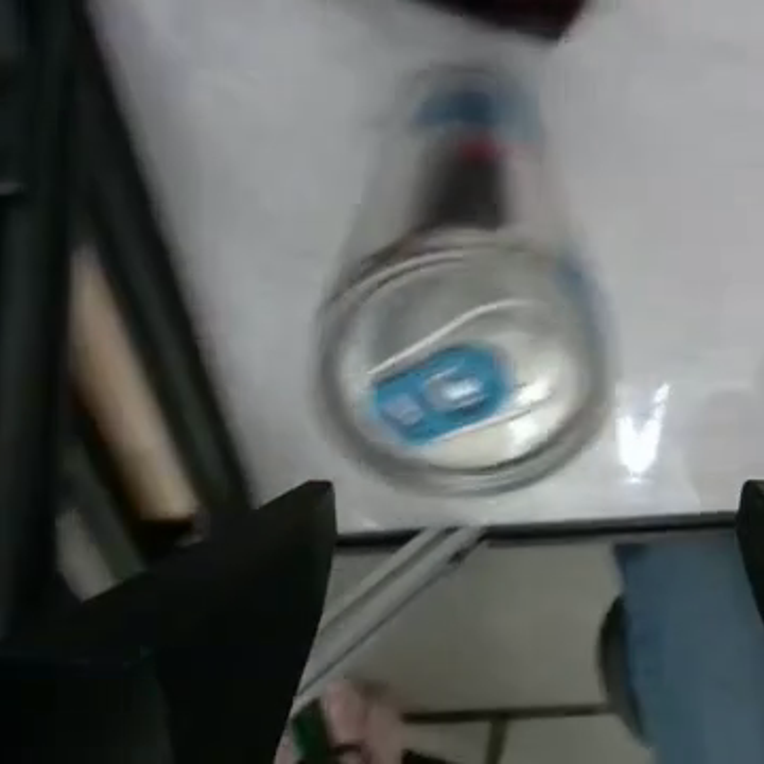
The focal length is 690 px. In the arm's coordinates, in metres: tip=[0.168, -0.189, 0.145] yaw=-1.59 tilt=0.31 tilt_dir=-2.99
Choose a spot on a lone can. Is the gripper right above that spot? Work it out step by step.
Lone can: at (461, 380)
Where the gripper would land: (522, 449)
Offset right in the image ~ -0.010 m
Offset up in the image ~ 0.014 m
Image right, in the arm's axes = (cos(yaw), sin(yaw)) = (cos(-1.59), sin(-1.59)) = (-0.019, -1.000)
Image up, in the arm's axes = (-sin(yaw), cos(yaw)) = (1.000, -0.019)
Move = offset right * image right + offset up * image up = -0.010 * (-0.019, -1.000) + 0.014 * (1.000, -0.019) = (0.014, 0.010) m
New position = tip + move = (0.168, -0.189) + (0.014, 0.010) = (0.182, -0.179) m
Length of the move = sqrt(0.014**2 + 0.010**2) = 0.017 m
Lined up (within 0.02 m)? 0.017 < 0.02, so yes
